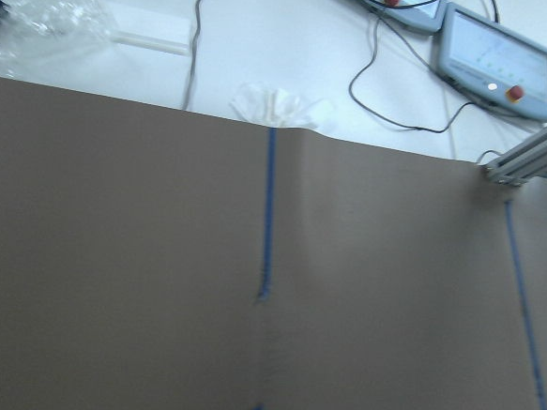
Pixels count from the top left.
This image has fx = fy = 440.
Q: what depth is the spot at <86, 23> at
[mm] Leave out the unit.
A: 705
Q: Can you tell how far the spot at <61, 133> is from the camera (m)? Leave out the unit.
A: 0.523
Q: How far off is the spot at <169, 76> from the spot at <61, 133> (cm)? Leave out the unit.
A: 25.4
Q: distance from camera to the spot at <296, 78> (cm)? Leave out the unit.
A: 81.3
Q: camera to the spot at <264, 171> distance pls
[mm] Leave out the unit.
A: 592
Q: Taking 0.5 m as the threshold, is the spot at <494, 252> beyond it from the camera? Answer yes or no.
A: yes
